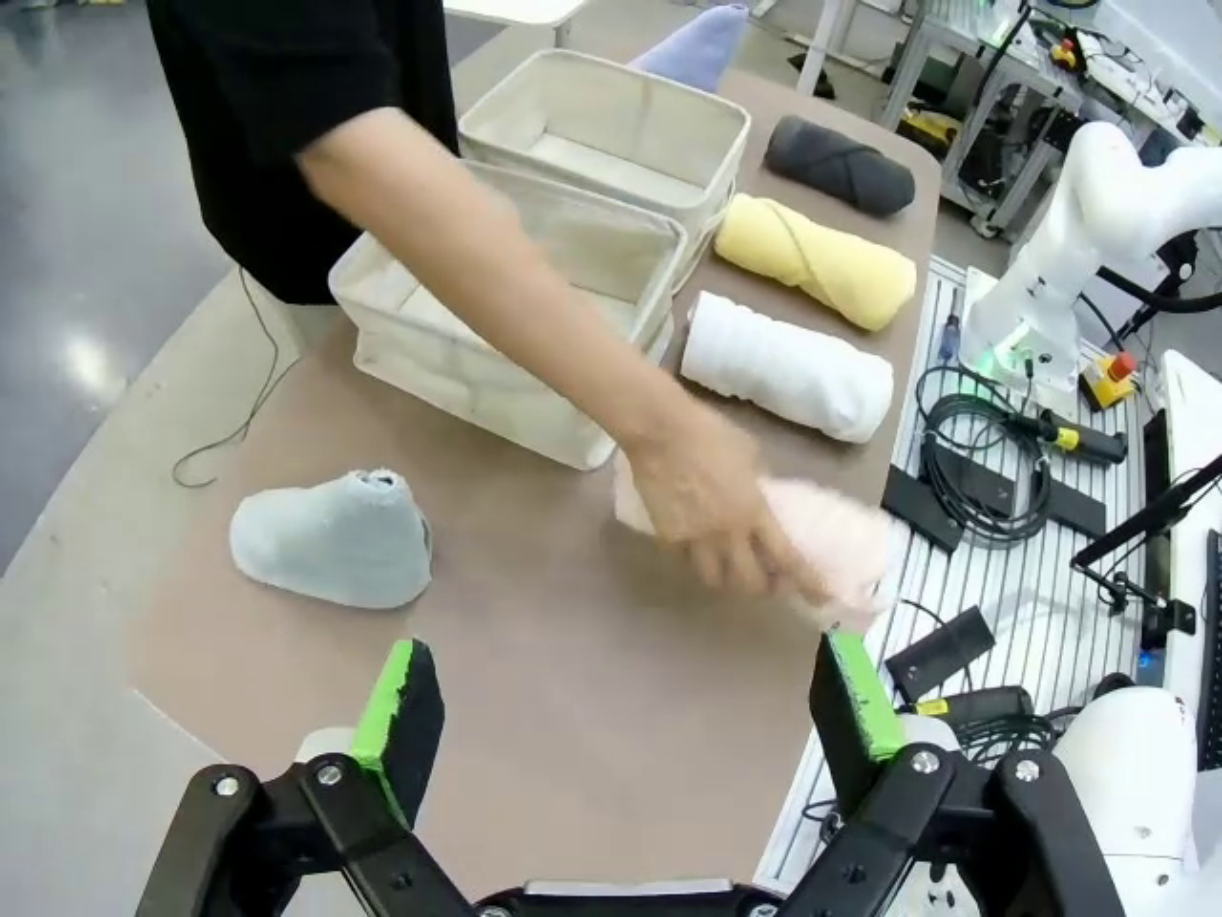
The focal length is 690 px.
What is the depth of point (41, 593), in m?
1.311
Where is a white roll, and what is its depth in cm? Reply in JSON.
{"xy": [808, 377], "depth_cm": 63.4}
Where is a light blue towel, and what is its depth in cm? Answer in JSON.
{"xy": [694, 58], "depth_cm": 82.1}
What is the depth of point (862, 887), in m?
0.072
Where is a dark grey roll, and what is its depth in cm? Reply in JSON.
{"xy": [816, 157], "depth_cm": 83.2}
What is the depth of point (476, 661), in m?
0.550
